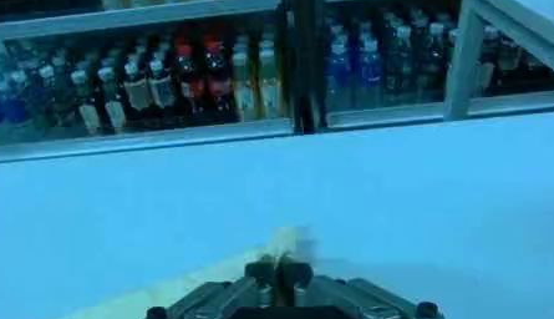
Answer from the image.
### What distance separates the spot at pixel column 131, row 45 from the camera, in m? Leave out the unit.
1.205

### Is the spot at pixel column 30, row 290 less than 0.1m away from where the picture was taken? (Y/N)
N

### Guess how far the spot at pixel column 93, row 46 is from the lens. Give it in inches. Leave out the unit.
47.5

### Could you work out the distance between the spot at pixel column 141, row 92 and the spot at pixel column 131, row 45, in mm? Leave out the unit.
199

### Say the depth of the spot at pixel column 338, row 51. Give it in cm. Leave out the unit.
108.0

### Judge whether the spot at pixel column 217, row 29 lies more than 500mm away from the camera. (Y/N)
Y

